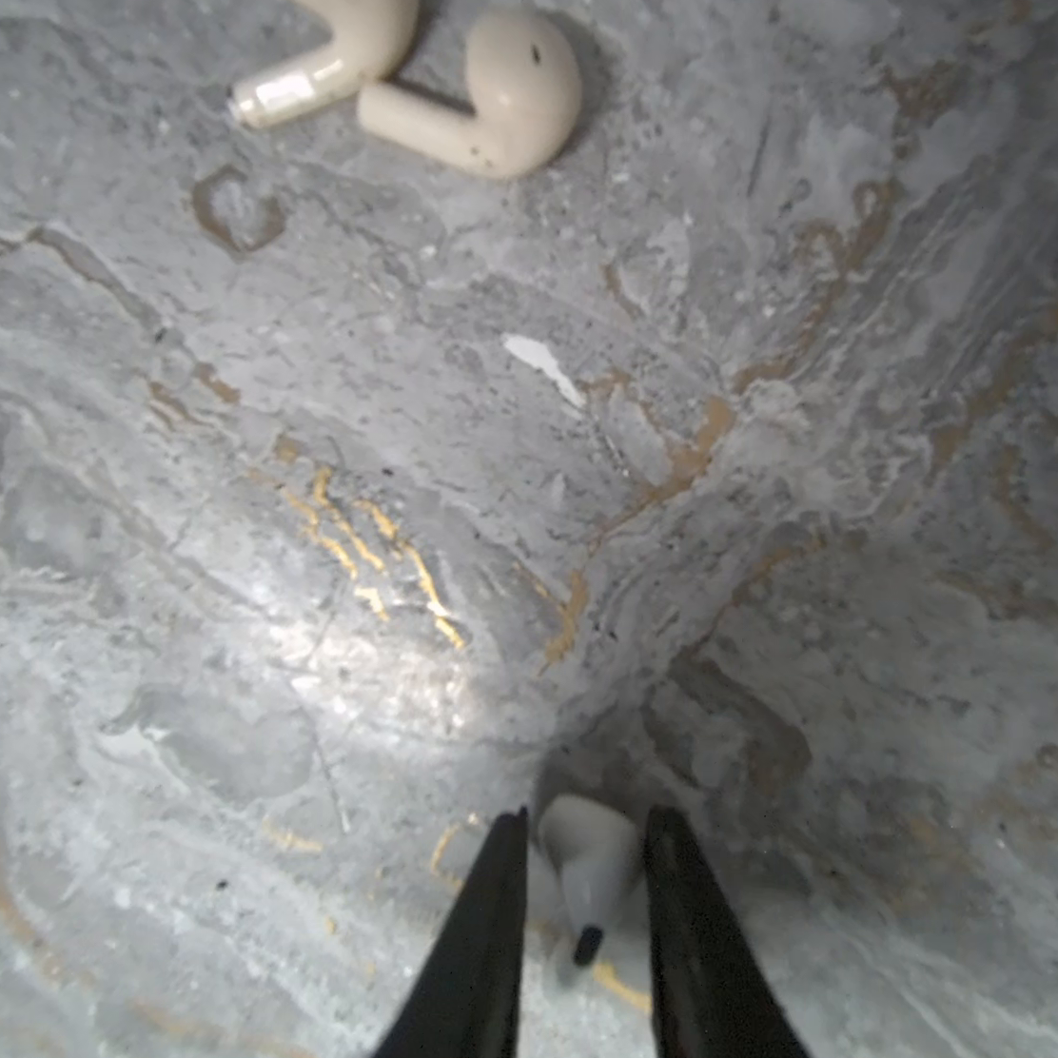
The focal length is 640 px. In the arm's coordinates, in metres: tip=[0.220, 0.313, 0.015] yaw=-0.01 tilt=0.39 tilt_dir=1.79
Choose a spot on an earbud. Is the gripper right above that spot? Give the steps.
Earbud: at (522, 79)
Where the gripper would land: (581, 842)
Error right in the picture ≈ -0.006 m
Error up in the picture ≈ 0.098 m
Picture right, in the arm's axes = (cos(yaw), sin(yaw)) = (cos(-0.01), sin(-0.01)) = (1.000, -0.010)
Picture up, in the arm's axes = (-sin(yaw), cos(yaw)) = (0.010, 1.000)
Move = error right × picture right + error up × picture up = -0.006 × (1.000, -0.010) + 0.098 × (0.010, 1.000) = (-0.005, 0.098) m
New position = tip + move = (0.220, 0.313) + (-0.005, 0.098) = (0.215, 0.411) m
Distance to move = √((-0.005)² + 0.098²) = 0.098 m
Lined up (within 0.02 m)? 0.098 ≥ 0.02, so no
